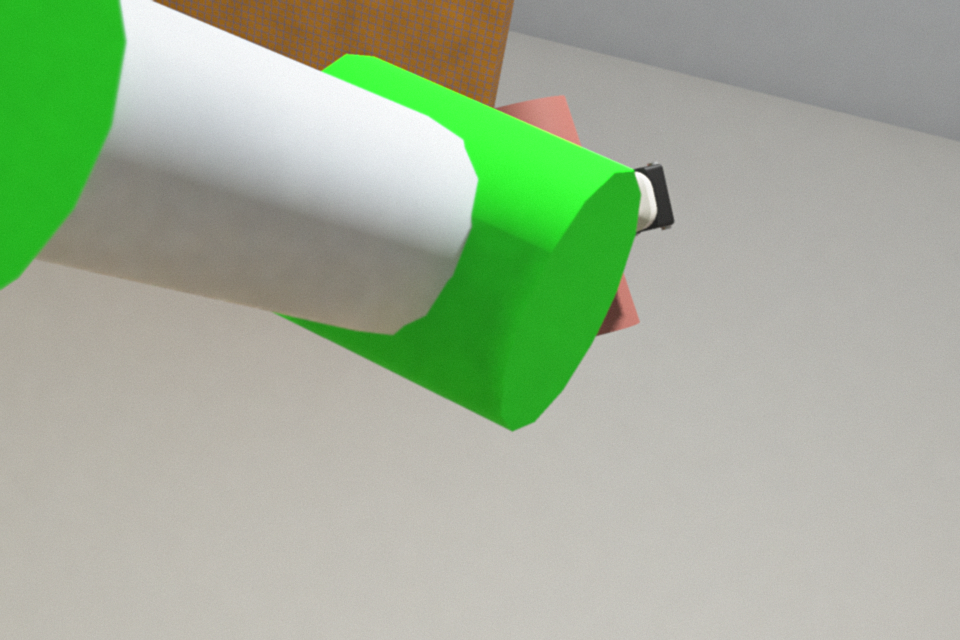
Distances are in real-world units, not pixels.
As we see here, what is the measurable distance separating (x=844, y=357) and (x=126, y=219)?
2263 mm

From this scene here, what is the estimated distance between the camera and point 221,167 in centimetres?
40.3

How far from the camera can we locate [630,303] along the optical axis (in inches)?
31.09

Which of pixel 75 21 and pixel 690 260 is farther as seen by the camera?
pixel 690 260

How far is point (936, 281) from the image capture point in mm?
2762

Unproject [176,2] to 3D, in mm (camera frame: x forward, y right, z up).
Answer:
(2411, -413, 432)

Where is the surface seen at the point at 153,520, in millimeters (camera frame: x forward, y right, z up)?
(2102, -387, -238)

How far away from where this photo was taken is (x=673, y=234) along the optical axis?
2751mm

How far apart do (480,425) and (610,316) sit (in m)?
1.560

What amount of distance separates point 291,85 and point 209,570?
1.679m

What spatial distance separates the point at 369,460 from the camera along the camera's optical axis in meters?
2.241

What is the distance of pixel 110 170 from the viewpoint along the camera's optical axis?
37.6cm

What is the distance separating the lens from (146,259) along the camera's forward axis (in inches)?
16.10

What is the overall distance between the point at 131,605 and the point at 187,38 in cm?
166.9

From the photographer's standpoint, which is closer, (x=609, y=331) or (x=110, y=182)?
(x=110, y=182)

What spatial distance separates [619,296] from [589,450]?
1.553m

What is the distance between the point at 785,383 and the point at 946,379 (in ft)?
0.831

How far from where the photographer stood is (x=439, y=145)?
0.488m

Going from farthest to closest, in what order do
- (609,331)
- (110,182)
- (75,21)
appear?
(609,331), (110,182), (75,21)

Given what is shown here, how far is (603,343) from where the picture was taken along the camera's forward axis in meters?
2.506

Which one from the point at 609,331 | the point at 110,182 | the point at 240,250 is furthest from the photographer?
the point at 609,331

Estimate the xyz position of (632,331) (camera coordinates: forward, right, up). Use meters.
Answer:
(2.539, 0.218, -0.016)
